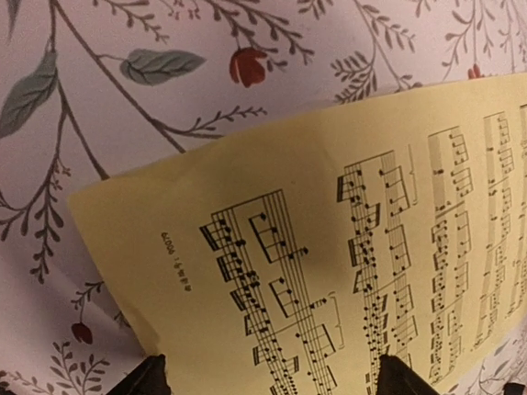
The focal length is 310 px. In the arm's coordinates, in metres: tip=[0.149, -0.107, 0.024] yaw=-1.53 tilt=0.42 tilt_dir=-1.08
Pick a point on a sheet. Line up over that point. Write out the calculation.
Sheet: pixel (320, 242)
Where the gripper would land: (253, 342)
Gap right in the picture ≈ 0.026 m
Gap up in the picture ≈ 0.036 m
Picture right, in the arm's axes = (cos(yaw), sin(yaw)) = (cos(-1.53), sin(-1.53)) = (0.041, -0.999)
Picture up, in the arm's axes = (-sin(yaw), cos(yaw)) = (0.999, 0.041)
Move = gap right · picture right + gap up · picture up = 0.026 · (0.041, -0.999) + 0.036 · (0.999, 0.041) = (0.037, -0.024) m
New position = tip + move = (0.149, -0.107) + (0.037, -0.024) = (0.186, -0.131) m
Distance to move = √(0.037² + (-0.024)²) = 0.044 m
Already lined up (within 0.02 m)? 0.044 ≥ 0.02, so no
